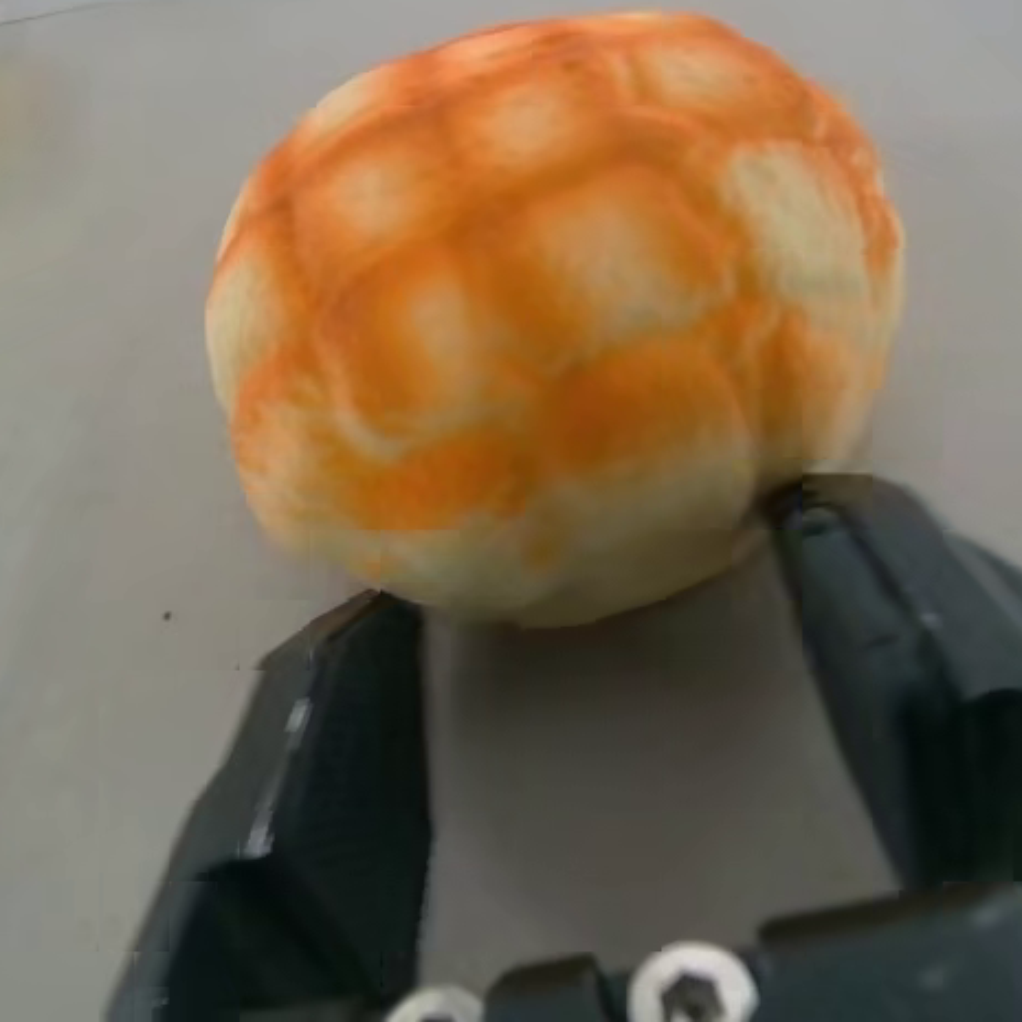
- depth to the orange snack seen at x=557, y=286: 7.2 centimeters
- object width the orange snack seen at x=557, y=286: 7.1 centimeters
